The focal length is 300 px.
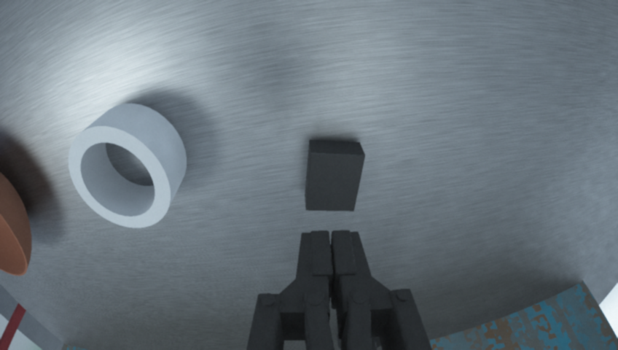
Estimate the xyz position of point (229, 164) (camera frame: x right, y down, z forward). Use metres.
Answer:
(-0.073, -0.010, 0.269)

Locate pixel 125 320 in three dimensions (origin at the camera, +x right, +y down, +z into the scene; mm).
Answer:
(-342, 271, 438)

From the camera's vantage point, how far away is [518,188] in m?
0.307

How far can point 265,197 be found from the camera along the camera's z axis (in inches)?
11.48

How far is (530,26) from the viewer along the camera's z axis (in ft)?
0.658

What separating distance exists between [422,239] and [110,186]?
1.154 ft

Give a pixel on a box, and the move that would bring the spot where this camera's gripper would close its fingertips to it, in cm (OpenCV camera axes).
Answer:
(333, 175), offset (1.2, -3.3, 12.6)

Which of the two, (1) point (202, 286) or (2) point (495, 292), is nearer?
(1) point (202, 286)

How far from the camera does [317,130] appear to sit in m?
0.255

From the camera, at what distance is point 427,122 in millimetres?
255

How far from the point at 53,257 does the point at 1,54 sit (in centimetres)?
31.8

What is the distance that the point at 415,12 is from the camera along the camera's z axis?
201 mm

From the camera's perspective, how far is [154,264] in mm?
345

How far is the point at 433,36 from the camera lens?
0.211 m

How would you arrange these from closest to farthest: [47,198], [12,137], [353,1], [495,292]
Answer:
[353,1] → [12,137] → [47,198] → [495,292]

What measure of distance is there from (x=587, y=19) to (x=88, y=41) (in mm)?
492

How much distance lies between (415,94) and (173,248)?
1.026 feet

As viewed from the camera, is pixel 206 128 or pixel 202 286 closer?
pixel 206 128
